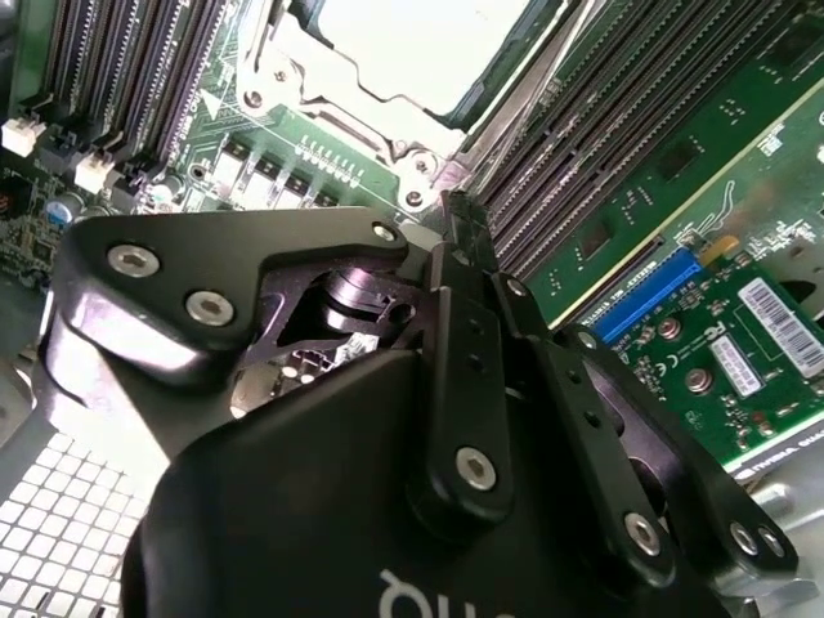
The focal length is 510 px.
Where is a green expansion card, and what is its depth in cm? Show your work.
Pixel: (728, 350)
Edges: (672, 293), (814, 441)
Apparent size = sqrt((814 - 672)^2 + (441 - 293)^2) = 205 px
Actual size: about 5.9 cm
Distance = focal length * actual size / apparent size = 510 * 5.9 / 205 = 14.7 cm
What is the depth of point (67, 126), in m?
0.144
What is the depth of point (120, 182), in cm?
14.7
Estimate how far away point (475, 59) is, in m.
0.131
